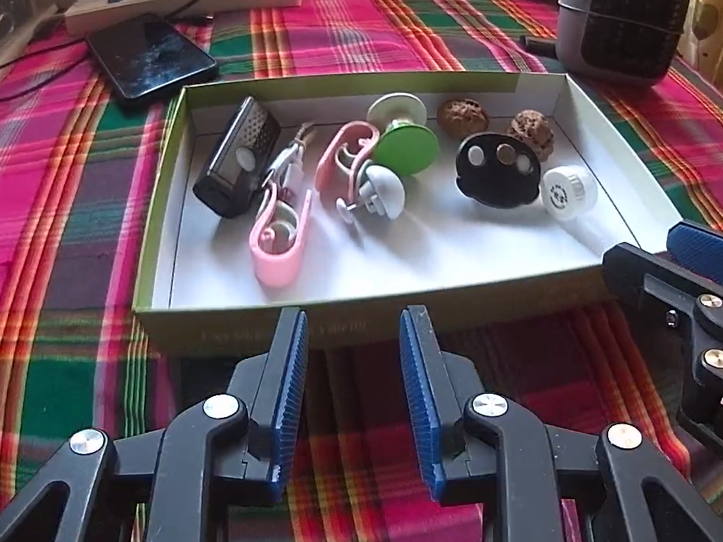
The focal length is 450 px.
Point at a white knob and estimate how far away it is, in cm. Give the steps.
Location: (381, 187)
Opposite edges: (377, 215), (385, 167)
Size in the image = √((385 − 377)² + (215 − 167)²) = 49 px
Real size ≈ 2.2 cm
Distance = focal length × real size / size in the image = 450 × 2.2 / 49 = 20.2 cm
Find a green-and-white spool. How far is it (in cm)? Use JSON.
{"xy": [402, 146], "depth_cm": 22.2}
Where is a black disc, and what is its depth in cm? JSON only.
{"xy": [499, 170], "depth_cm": 22.1}
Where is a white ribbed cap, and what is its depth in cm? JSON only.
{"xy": [568, 187], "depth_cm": 20.6}
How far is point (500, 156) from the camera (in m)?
0.22
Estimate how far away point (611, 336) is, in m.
0.17
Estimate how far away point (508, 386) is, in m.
0.16
